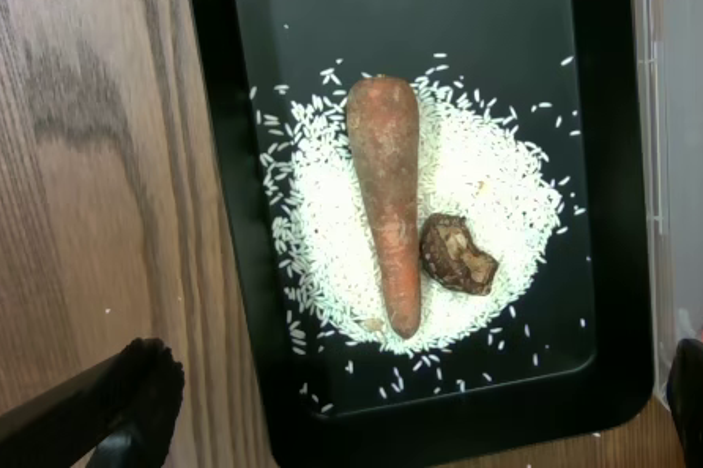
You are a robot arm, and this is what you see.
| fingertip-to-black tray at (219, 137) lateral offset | 92 mm left |
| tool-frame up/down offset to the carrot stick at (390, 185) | 29 mm down |
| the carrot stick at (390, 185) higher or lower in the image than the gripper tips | higher |
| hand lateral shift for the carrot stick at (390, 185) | 15 mm left |
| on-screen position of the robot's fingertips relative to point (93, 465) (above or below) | above |
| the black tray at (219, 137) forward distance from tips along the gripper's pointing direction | 146 mm |
